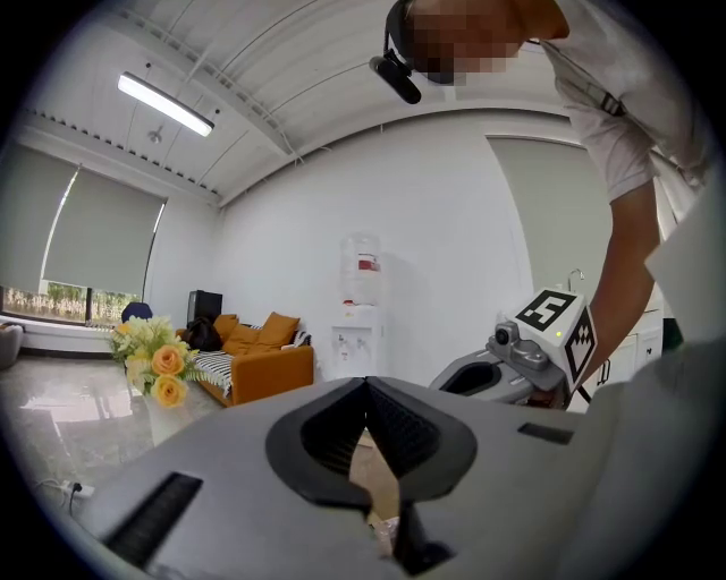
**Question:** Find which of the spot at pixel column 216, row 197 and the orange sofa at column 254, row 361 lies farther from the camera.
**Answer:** I'd go with the spot at pixel column 216, row 197.

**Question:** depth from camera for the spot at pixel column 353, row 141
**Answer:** Its depth is about 169.1 cm.

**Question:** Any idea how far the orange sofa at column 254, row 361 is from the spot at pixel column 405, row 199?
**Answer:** Best guess: 162.5 cm.

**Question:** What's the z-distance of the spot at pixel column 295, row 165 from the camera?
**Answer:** 204.6 cm.

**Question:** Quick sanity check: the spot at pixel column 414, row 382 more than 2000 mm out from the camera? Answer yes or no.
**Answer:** no

